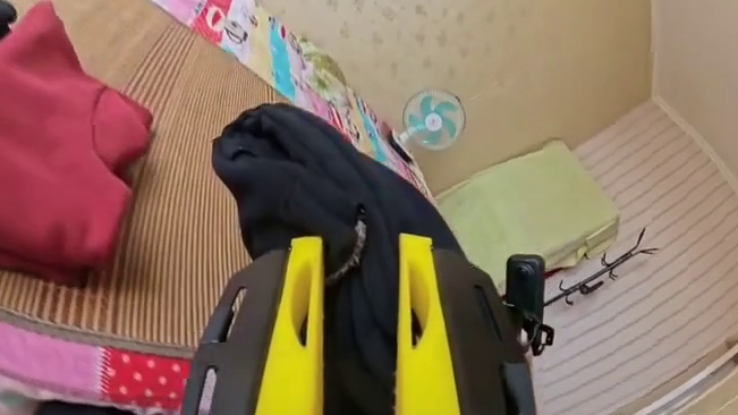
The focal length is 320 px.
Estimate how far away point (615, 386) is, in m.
1.978
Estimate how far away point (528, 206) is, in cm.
243.8
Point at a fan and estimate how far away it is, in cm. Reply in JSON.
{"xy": [435, 118], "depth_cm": 178.7}
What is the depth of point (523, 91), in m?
2.031
